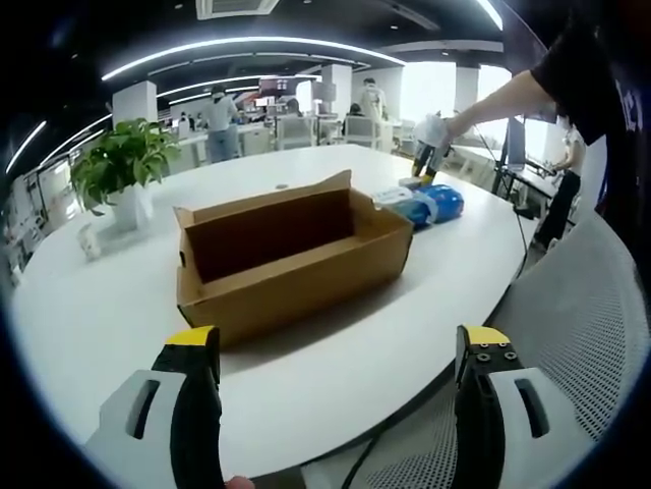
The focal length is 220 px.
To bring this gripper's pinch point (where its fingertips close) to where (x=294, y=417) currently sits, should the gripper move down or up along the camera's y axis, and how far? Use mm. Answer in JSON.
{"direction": "down", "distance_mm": 119}

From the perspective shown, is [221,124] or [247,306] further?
[221,124]

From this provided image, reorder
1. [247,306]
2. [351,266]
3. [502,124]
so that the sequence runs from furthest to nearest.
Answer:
[502,124] → [351,266] → [247,306]

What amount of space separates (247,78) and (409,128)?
4.615m

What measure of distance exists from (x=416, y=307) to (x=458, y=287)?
8.9 cm

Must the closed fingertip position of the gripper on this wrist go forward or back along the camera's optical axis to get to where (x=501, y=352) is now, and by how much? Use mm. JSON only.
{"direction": "back", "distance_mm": 58}

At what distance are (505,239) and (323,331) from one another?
0.475 m

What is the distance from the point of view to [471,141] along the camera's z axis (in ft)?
12.132

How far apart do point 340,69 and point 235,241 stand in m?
6.796

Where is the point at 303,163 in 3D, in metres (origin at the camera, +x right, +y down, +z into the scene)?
(-0.129, -0.305, 0.855)

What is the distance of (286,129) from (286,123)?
86 millimetres

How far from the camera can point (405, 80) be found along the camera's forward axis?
4.482 metres

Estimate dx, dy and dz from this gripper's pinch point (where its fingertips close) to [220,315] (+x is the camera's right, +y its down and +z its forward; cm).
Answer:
(-10.5, 2.3, 4.9)

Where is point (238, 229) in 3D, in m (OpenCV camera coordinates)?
(-0.143, -0.011, 0.299)

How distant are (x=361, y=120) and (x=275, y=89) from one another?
4.862 feet

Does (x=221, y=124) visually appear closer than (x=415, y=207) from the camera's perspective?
No

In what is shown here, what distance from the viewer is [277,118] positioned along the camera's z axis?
2.625 m

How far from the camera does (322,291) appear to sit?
0.234 meters

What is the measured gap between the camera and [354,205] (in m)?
0.379

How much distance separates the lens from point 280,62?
4454 mm

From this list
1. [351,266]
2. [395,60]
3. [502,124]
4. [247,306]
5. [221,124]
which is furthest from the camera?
[395,60]

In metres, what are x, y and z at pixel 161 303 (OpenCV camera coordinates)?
(-0.267, 0.101, 0.240)

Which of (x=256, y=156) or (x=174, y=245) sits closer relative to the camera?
(x=174, y=245)

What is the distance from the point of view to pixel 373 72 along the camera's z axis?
16.528 ft

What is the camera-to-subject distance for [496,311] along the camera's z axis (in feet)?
0.812

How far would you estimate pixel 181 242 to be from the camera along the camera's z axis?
22.3 centimetres

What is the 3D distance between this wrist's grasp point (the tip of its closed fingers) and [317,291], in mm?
107
